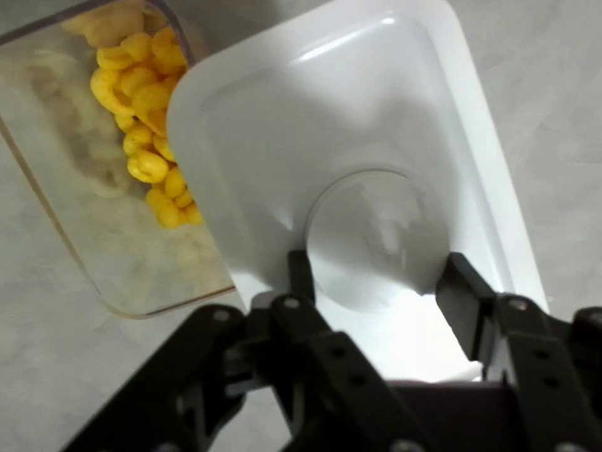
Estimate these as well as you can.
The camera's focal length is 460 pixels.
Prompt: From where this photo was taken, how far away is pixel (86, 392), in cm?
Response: The camera is 47.2cm from pixel (86, 392).

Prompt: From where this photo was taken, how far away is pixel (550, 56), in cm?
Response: The camera is 36.4cm from pixel (550, 56).

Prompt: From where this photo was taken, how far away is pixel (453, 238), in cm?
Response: The camera is 16.9cm from pixel (453, 238).

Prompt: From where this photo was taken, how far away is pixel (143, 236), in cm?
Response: The camera is 40.8cm from pixel (143, 236).

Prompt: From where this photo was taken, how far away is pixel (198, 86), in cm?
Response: The camera is 15.0cm from pixel (198, 86).

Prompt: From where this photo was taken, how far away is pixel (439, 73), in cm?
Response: The camera is 15.1cm from pixel (439, 73).

